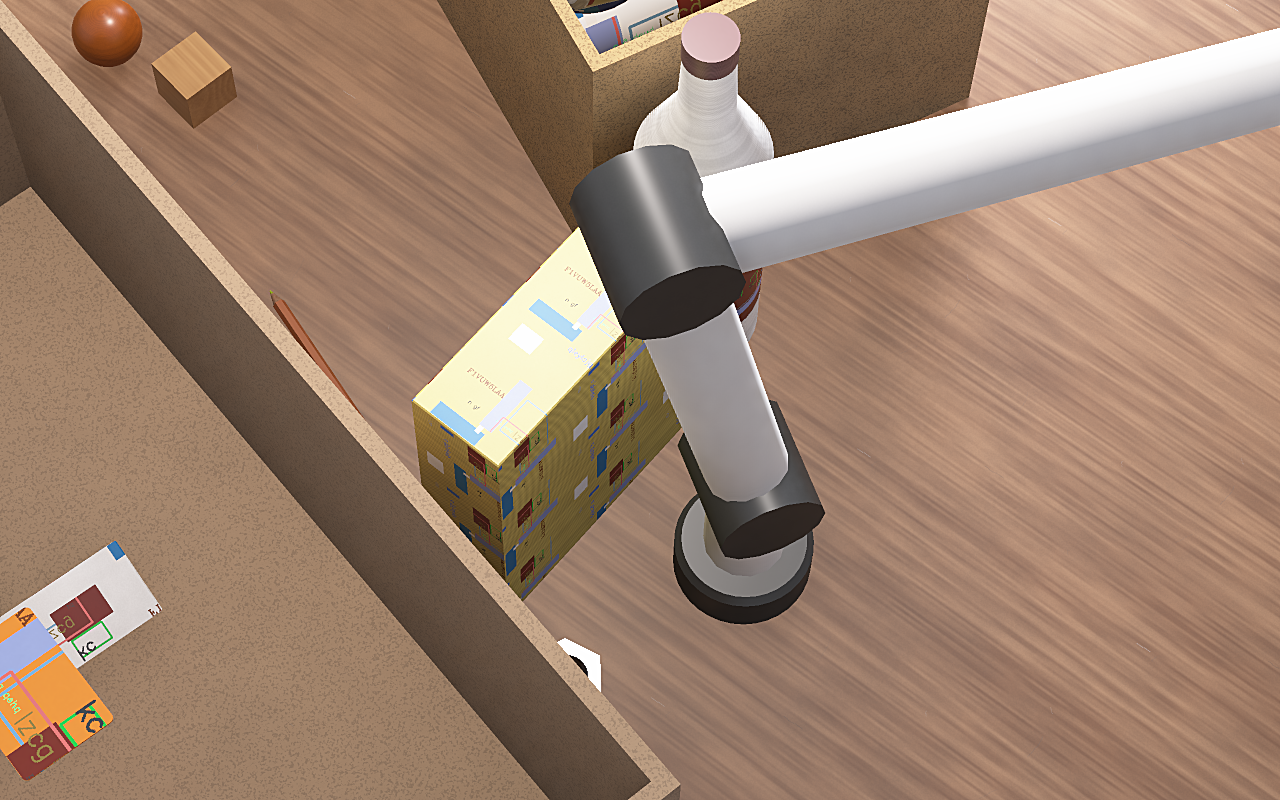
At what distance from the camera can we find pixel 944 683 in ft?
5.70

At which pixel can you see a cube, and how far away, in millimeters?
[194,80], 1863 millimeters

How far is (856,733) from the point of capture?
1725 millimetres

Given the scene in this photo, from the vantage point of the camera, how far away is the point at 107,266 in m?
1.82

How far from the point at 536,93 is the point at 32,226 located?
1.044 ft

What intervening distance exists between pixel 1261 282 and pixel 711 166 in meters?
0.40

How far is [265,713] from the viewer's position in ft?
5.65

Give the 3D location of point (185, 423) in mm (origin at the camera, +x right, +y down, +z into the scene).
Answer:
(-264, 14, 1799)

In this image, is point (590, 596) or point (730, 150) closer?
point (730, 150)

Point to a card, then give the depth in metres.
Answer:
(42, 698), 1.570 metres

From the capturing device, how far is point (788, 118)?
1811mm

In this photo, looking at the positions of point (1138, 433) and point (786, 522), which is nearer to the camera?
point (786, 522)

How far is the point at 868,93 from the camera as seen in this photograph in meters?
1.83

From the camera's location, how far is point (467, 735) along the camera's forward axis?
1718mm

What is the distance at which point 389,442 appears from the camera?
1.80m

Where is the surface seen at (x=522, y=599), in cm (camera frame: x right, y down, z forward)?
(-6.6, 11.3, 175.2)

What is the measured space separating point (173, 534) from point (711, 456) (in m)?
0.36

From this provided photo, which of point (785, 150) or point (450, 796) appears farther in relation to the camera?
point (785, 150)

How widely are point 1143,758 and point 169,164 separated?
2.224 ft
